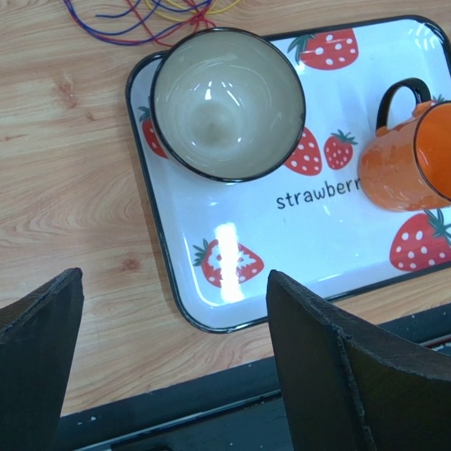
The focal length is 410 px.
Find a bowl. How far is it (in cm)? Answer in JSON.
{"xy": [228, 103], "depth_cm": 38.2}
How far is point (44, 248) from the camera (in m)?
0.36
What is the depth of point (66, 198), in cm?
36.9
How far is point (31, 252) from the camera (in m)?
0.36
